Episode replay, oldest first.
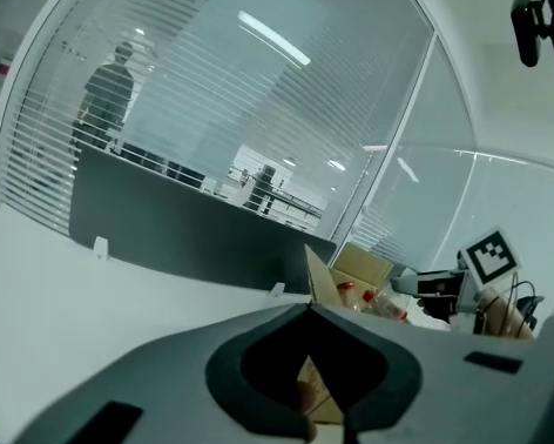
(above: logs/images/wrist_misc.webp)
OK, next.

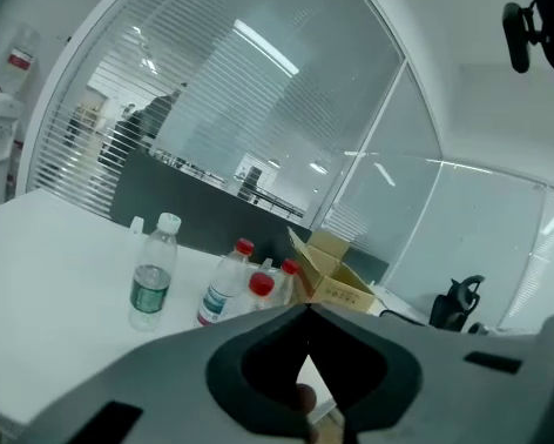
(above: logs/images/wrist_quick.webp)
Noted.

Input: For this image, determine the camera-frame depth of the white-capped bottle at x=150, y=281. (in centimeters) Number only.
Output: 24.2
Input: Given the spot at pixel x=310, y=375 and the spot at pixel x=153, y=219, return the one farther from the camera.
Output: spot at pixel x=153, y=219
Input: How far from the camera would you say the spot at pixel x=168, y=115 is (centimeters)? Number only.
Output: 51.9
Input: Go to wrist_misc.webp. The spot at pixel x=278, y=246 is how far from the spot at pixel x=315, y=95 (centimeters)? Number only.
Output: 49.6
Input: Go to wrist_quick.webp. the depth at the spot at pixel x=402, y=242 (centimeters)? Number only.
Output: 149.5
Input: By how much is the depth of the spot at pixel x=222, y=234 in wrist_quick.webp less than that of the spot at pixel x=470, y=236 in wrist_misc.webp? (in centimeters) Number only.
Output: 30.8
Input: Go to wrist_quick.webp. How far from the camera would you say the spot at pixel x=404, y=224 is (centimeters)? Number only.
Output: 140.5
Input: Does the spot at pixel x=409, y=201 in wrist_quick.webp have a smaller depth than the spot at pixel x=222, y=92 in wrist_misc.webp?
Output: No.
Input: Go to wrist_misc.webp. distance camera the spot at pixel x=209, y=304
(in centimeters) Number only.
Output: 43.3
